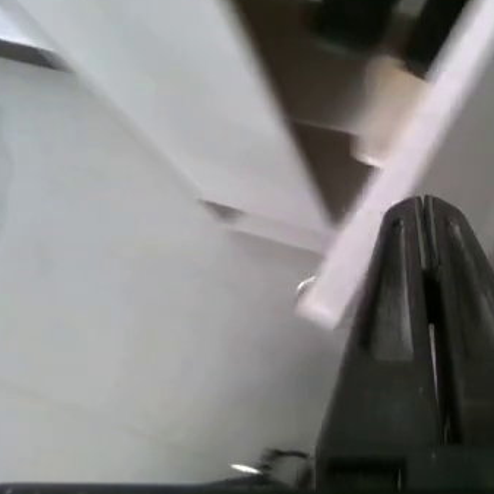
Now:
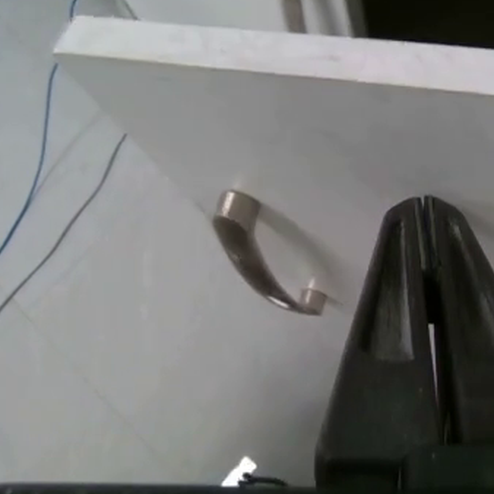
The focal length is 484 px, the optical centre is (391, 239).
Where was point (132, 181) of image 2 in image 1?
[27, 207]
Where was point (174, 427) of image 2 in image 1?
[147, 408]
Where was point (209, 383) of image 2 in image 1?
[168, 359]
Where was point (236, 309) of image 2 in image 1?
[171, 287]
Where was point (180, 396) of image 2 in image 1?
[144, 380]
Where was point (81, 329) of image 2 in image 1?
[21, 358]
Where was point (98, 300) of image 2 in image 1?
[30, 325]
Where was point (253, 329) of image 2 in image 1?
[194, 299]
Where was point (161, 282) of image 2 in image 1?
[90, 288]
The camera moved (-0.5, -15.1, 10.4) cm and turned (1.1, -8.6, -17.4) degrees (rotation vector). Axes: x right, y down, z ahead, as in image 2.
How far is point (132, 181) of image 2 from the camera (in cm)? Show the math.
Match in image 1: (27, 207)
Lens distortion: small
Without the rotation = (27, 207) rotated by (-1.1, 8.6, 17.4) degrees = (151, 131)
Parallax in y = 131 - 181 = -50 px
Pixels from centre = 131 - 239 = -108 px
Depth = (focal length × move down - pixels from centre × move ahead) / parallax = (484 × (-15.1) - (-108) × 10.4) / (-50) = (-7308.4 - (-1123.2)) / (-50) = -6185.2 / (-50) = 123.7 cm
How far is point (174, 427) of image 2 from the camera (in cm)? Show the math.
Match in image 1: (147, 408)
Lens distortion: small
Without the rotation = (147, 408) rotated by (-1.1, 8.6, 17.4) degrees = (193, 341)
Parallax in y = 341 - 427 = -86 px
Pixels from centre = 341 - 239 = 102 px
Depth = (focal length × move down - pixels from centre × move ahead) / parallax = (484 × (-15.1) - 102 × 10.4) / (-86) = (-7308.4 - 1060.8) / (-86) = -8369.2 / (-86) = 97.3 cm
